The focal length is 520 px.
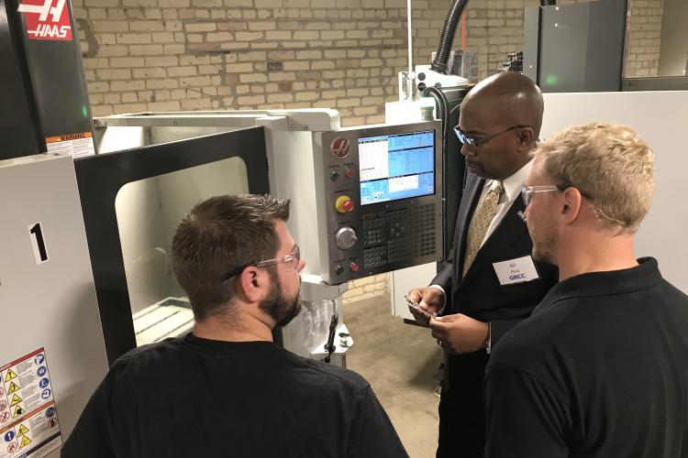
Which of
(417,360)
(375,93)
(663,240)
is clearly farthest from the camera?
(375,93)

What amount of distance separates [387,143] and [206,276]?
30.7 inches

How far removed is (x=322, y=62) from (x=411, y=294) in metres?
2.43

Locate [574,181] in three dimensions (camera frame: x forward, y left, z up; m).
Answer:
(0.91, -0.40, 0.08)

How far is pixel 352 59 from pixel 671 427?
3.36 m

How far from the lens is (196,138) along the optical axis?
3.92 feet

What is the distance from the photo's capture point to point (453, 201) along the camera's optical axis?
2.76 m

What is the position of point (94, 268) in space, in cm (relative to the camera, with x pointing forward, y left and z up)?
(98, 47, -7)

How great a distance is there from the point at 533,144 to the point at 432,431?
1691mm

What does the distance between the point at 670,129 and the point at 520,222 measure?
0.85m

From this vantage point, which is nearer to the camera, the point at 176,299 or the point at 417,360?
the point at 176,299

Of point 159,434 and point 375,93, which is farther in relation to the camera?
point 375,93

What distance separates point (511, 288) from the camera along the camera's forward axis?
57.0 inches

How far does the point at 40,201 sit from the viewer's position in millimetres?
856

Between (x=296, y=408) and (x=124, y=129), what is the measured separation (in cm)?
135

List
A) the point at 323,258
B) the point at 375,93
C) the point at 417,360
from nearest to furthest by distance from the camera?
1. the point at 323,258
2. the point at 417,360
3. the point at 375,93

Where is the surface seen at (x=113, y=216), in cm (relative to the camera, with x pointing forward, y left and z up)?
(101, 45, 2)

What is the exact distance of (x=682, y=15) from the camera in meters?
5.52

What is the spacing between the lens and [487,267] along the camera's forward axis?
145cm

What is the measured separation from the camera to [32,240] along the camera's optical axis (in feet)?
2.78

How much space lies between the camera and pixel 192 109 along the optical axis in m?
3.37

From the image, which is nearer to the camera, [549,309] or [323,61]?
[549,309]

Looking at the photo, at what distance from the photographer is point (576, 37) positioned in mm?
2119
